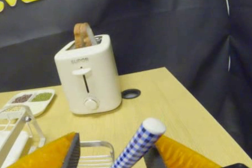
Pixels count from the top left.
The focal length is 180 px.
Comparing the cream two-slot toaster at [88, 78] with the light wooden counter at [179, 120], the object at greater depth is the cream two-slot toaster.
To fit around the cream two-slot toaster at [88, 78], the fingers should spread 12.1 cm.
